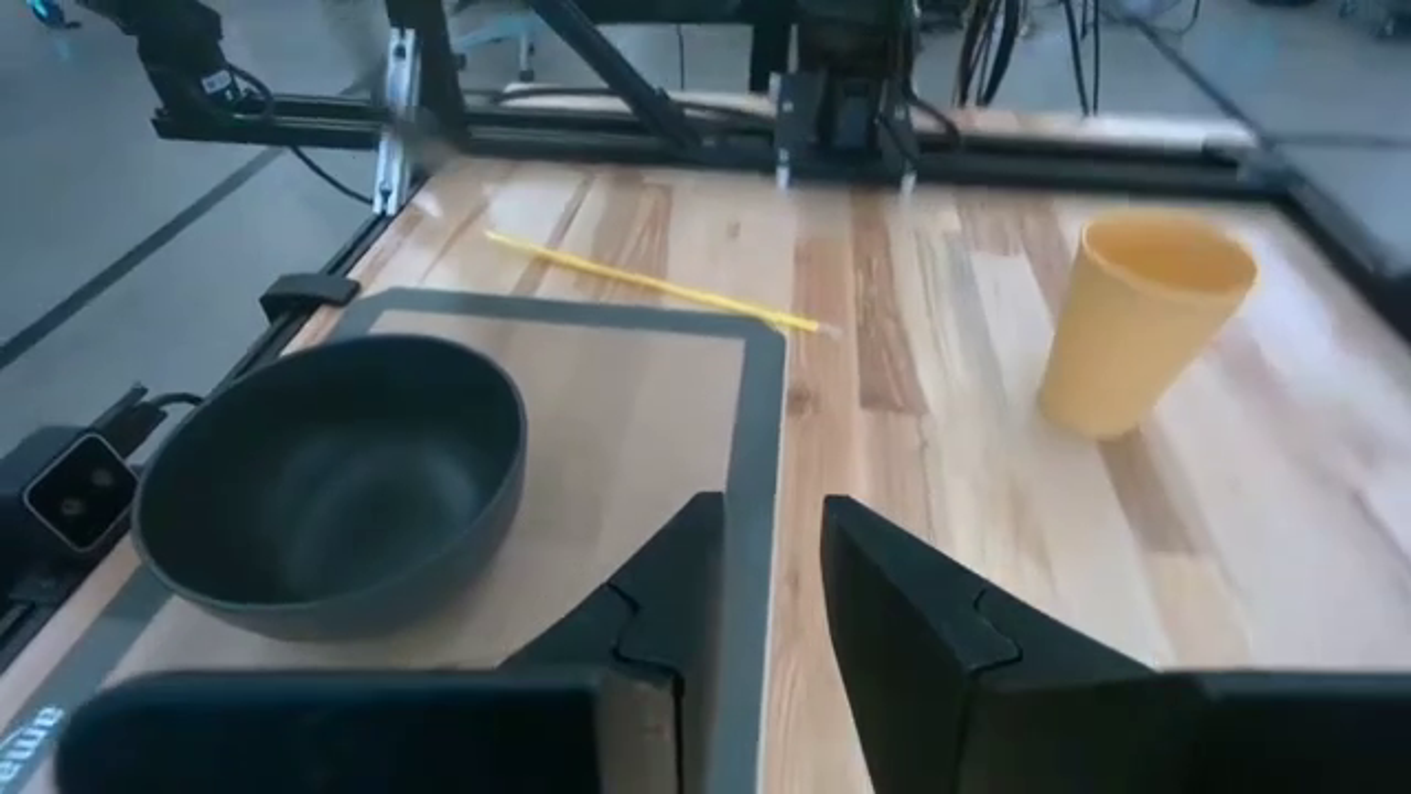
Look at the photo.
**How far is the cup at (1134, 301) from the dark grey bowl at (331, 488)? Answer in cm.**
Best guess: 39.6 centimeters.

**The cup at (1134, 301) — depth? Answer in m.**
0.336 meters or so.

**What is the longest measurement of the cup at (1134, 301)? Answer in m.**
It comes to about 0.121 meters.

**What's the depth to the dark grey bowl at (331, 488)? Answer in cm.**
Maybe 34.4 centimeters.

